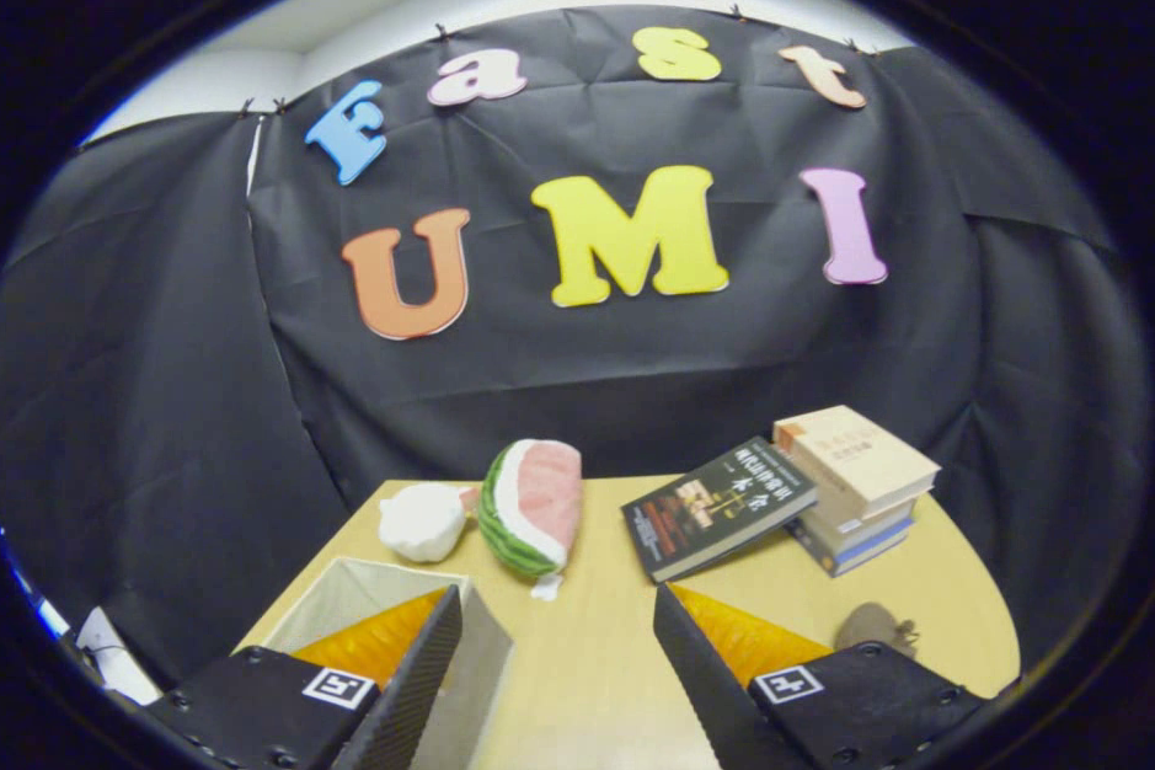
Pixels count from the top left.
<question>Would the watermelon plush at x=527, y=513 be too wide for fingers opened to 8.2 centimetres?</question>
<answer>Yes</answer>
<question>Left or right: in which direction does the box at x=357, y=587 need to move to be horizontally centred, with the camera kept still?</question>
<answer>Right</answer>
